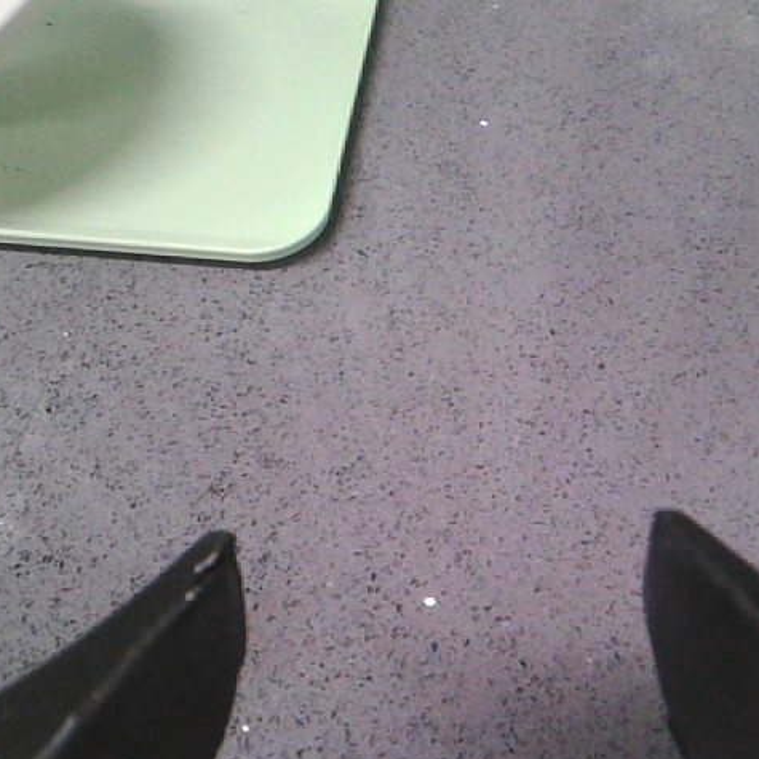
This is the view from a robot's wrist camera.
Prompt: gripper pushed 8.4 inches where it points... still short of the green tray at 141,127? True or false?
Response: True.

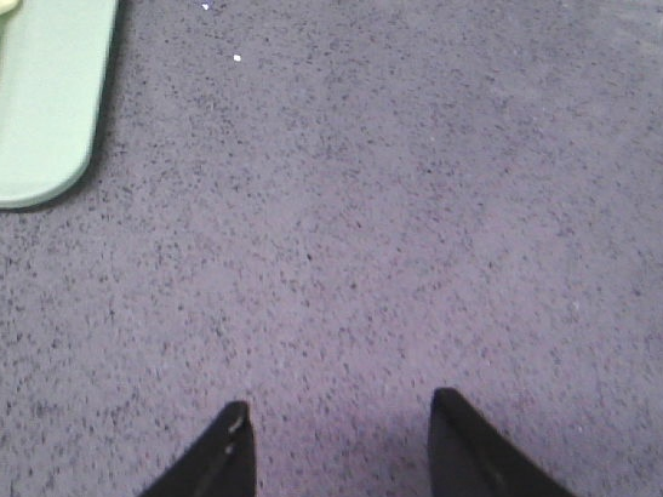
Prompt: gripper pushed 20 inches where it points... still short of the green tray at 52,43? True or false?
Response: False.

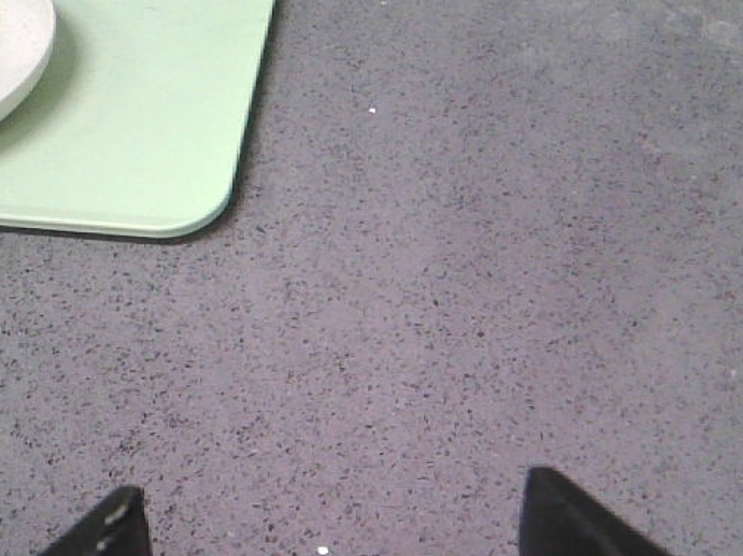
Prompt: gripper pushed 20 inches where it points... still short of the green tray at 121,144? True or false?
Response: False.

